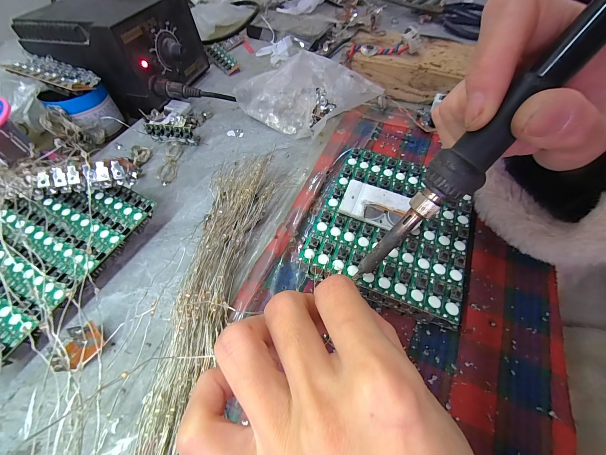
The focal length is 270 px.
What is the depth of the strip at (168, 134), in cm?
25.9
